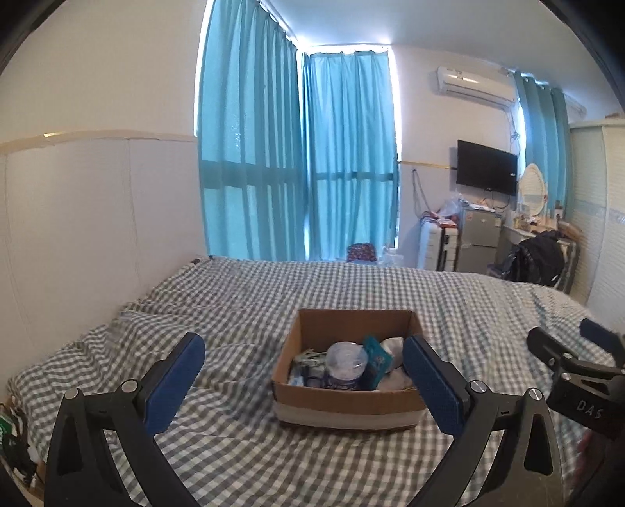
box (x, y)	[348, 394]
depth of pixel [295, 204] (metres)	2.05
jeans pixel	No jeans in this image.
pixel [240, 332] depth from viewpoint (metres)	0.49
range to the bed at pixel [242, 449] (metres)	0.24
